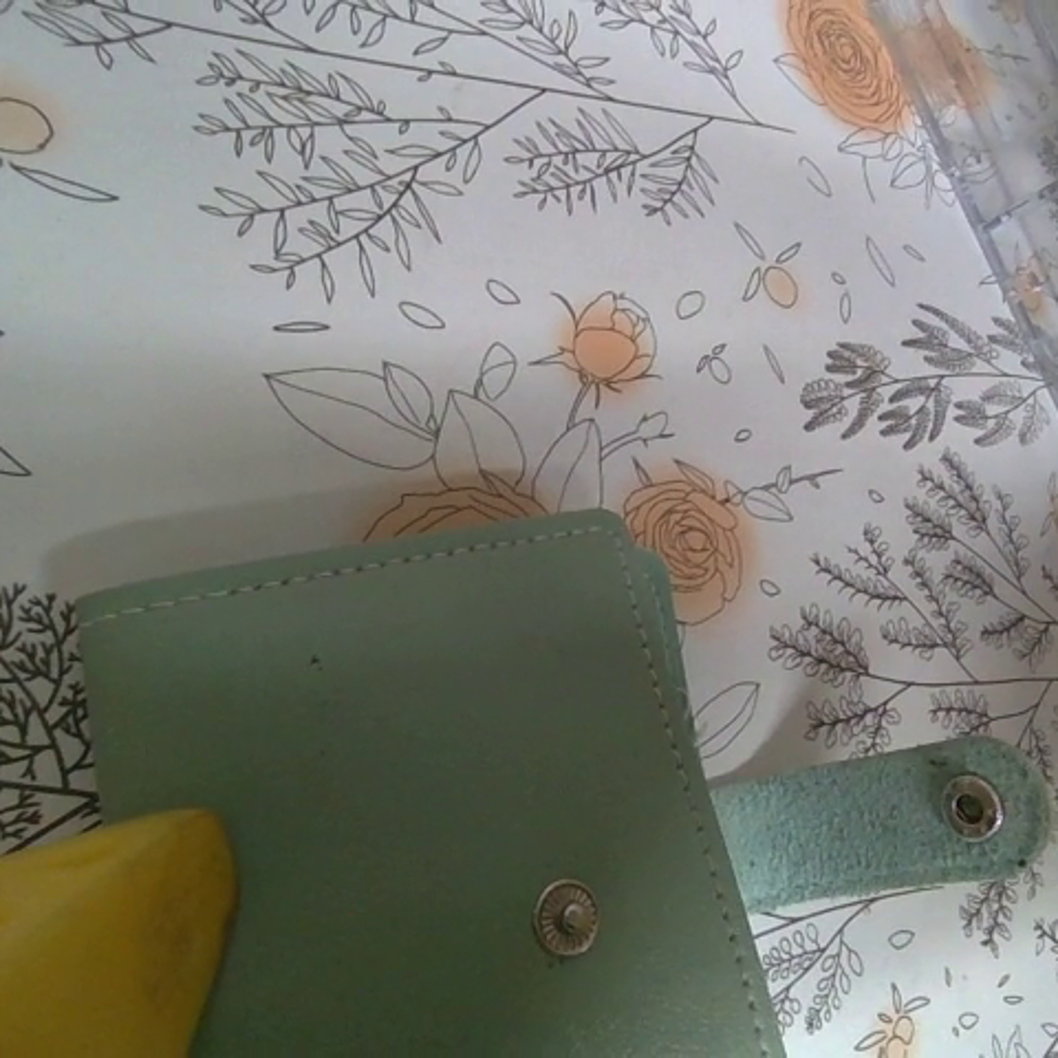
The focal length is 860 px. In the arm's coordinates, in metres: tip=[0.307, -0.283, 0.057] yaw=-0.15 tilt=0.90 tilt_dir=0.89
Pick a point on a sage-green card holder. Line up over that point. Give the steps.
Sage-green card holder: pixel (433, 728)
Spot straight below the gripper: (579, 837)
Gap right in the image ≈ -0.018 m
Gap up in the image ≈ 0.013 m
Image right, in the arm's axes = (cos(yaw), sin(yaw)) = (cos(-0.15), sin(-0.15)) = (0.989, -0.149)
Image up, in the arm's axes = (-sin(yaw), cos(yaw)) = (0.149, 0.989)
Move = gap right × image right + gap up × image up = -0.018 × (0.989, -0.149) + 0.013 × (0.149, 0.989) = (-0.016, 0.016) m
Target = tip + move = (0.307, -0.283) + (-0.016, 0.016) = (0.291, -0.267) m
Distance to move = √((-0.016)² + 0.016²) = 0.023 m
Lined up before the move (within 0.02 m)? 0.023 ≥ 0.02, so no
